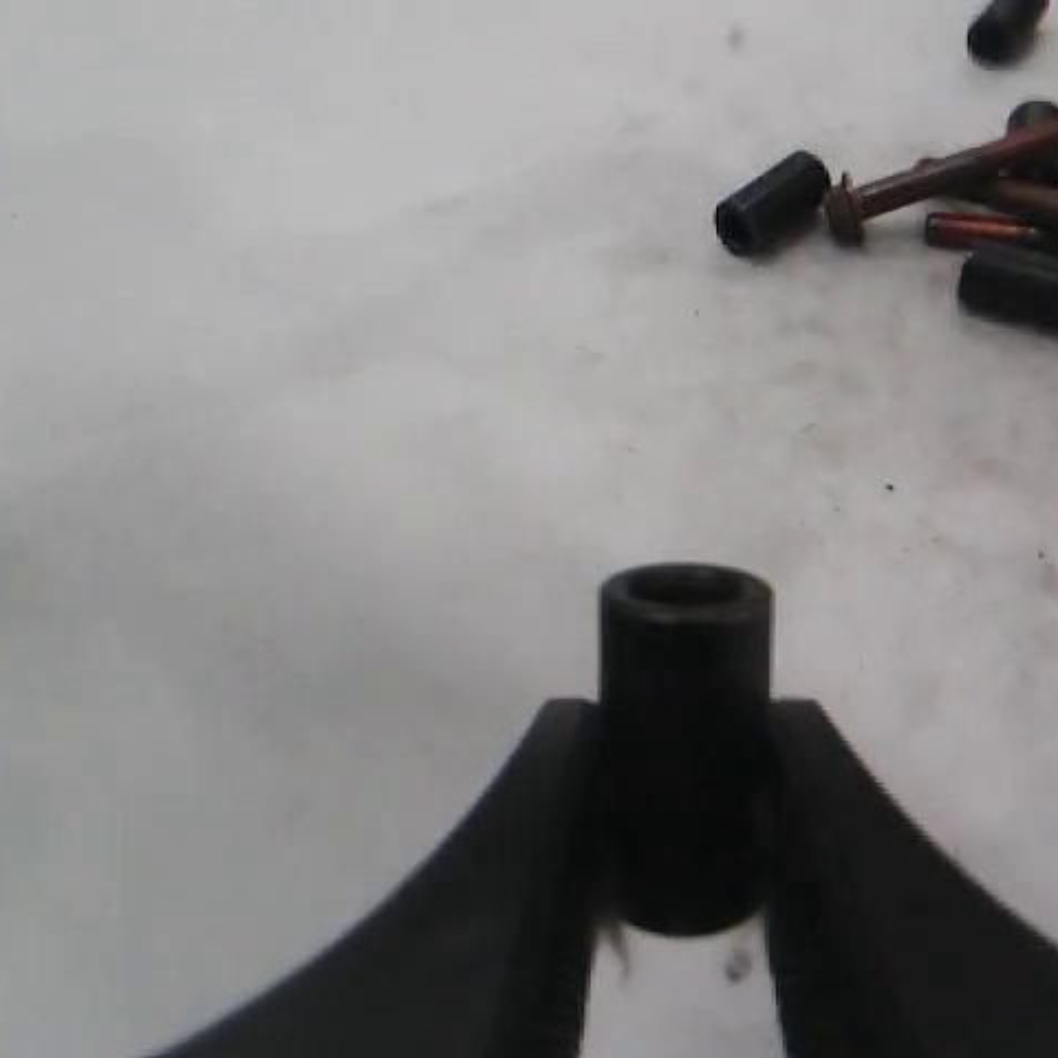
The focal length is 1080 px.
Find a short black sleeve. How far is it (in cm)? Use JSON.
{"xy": [686, 671], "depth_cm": 10.3}
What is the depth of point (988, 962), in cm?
7.0
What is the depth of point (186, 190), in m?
0.332
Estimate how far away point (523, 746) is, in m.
0.104
